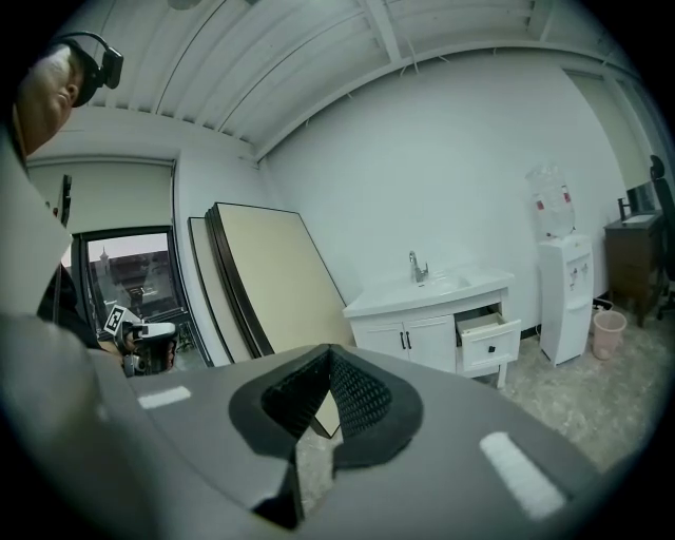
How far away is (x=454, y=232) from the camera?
107.3 centimetres

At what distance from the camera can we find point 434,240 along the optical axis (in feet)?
3.81

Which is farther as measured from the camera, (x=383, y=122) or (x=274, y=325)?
(x=383, y=122)

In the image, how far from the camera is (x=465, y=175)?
3.098 feet

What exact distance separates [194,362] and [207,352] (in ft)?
1.40

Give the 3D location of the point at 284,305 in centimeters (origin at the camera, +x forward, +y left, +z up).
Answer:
(106.7, 33.4, -26.2)

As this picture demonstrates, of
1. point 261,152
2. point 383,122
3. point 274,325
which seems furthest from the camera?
point 261,152

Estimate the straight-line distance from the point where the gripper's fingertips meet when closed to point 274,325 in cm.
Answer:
96.2

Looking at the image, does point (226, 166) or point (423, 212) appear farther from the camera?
point (226, 166)

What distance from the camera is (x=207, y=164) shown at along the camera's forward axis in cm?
124.4

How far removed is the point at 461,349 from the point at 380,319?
553 mm

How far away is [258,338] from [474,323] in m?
1.32

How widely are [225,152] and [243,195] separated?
0.61m

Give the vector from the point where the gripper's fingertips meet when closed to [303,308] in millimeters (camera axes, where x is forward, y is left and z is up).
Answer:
(1073, 214, -258)

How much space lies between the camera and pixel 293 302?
3.742ft

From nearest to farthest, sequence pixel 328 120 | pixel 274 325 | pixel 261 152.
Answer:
pixel 274 325 → pixel 328 120 → pixel 261 152

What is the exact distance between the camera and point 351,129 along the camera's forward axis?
4.288 feet

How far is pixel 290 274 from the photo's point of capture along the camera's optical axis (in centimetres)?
124.1

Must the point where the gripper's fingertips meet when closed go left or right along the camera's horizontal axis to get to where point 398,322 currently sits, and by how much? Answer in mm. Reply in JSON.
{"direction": "right", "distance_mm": 415}

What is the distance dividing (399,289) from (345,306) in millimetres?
582

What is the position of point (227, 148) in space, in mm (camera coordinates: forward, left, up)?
(1431, 1251, 1425)

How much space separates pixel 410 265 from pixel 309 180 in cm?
136.0

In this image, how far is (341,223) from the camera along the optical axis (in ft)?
5.02

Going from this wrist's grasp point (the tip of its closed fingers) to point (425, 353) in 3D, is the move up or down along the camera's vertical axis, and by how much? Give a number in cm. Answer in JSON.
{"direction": "down", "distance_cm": 49.7}

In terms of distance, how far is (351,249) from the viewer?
1.52 meters

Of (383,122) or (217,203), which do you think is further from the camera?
(383,122)

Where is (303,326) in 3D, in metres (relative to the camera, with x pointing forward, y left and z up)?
(1.103, 0.210, -0.425)
